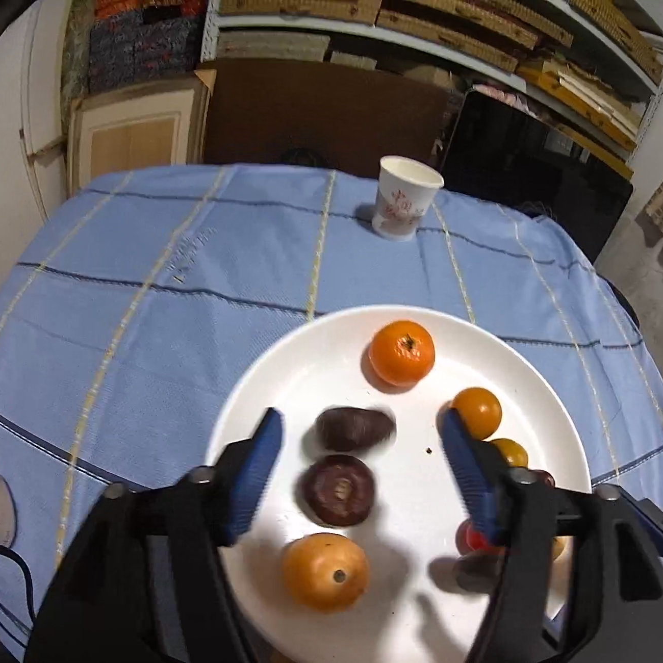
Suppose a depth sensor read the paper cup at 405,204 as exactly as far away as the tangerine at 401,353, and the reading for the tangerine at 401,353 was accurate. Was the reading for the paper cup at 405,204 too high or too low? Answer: Too low.
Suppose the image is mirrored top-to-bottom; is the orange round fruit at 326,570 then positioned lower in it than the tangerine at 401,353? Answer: No.
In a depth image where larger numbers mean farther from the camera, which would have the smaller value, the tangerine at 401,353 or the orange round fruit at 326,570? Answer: The orange round fruit.
